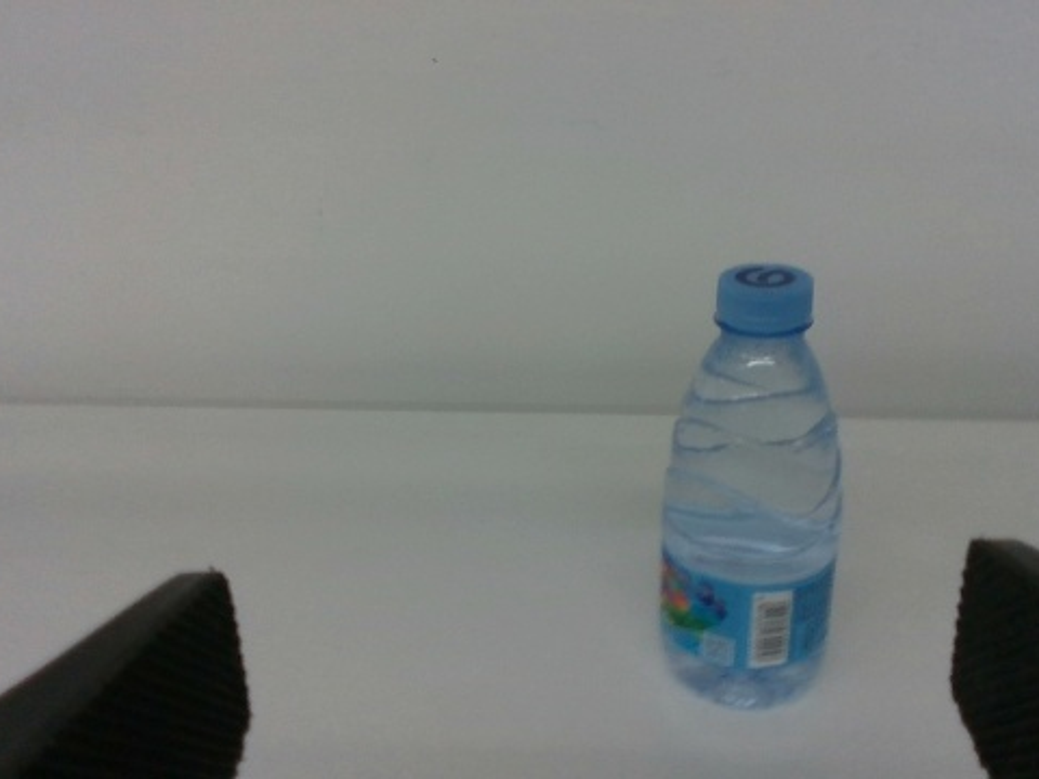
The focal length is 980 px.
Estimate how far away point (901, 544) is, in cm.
48.7
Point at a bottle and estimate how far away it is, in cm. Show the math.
Position in the image: (750, 511)
Opposite edges: (666, 484), (841, 488)
Span in pixels = √((841 - 666)² + (488 - 484)²) = 175 px
Real span ≈ 6.2 cm
Depth = focal length · real span / span in pixels = 980 · 6.2 / 175 = 34.7 cm
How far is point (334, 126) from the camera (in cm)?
60.7
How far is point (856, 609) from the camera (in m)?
0.442
